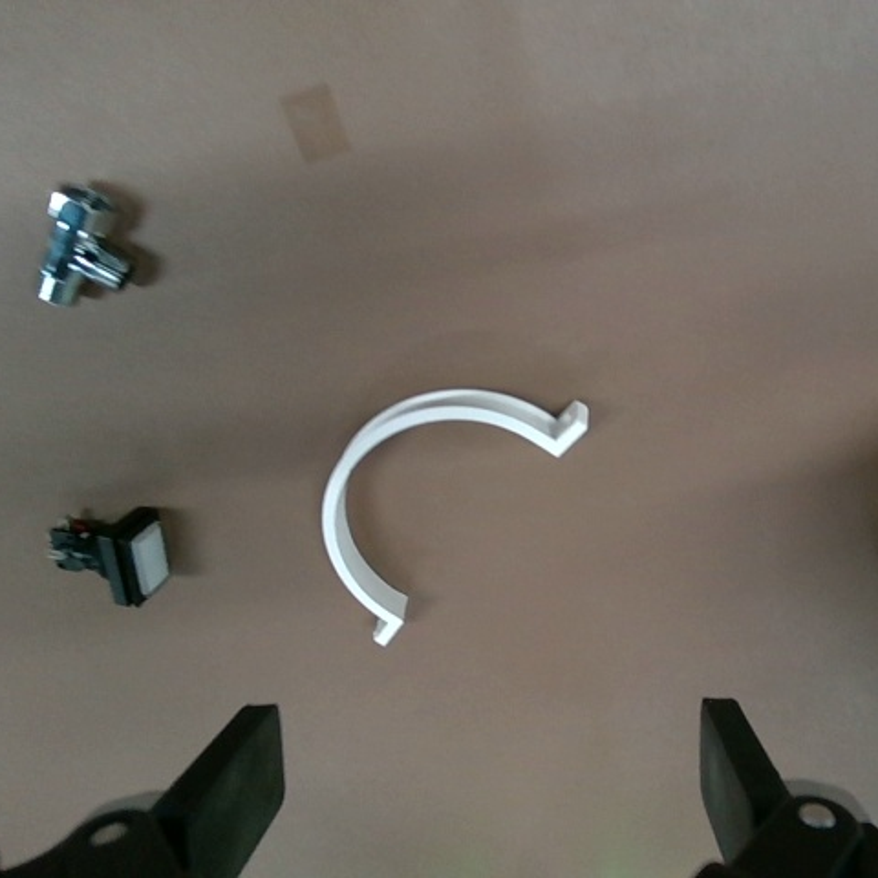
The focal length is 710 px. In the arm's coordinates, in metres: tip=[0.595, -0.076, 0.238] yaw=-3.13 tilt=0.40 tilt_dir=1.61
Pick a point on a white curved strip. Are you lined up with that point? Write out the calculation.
White curved strip: pixel (483, 406)
Where the gripper would land: (510, 349)
Error right in the picture ≈ -0.015 m
Error up in the picture ≈ -0.030 m
Picture right, in the arm's axes = (cos(yaw), sin(yaw)) = (cos(-3.13), sin(-3.13)) = (-1.000, -0.012)
Picture up, in the arm's axes = (-sin(yaw), cos(yaw)) = (0.012, -1.000)
Move = error right × picture right + error up × picture up = -0.015 × (-1.000, -0.012) + (-0.030) × (0.012, -1.000) = (0.015, 0.030) m
Goal = tip + move = (0.595, -0.076) + (0.015, 0.030) = (0.610, -0.046) m
Length of the move = √(0.015² + 0.030²) = 0.034 m
Lined up (within 0.02 m)? 0.034 ≥ 0.02, so no
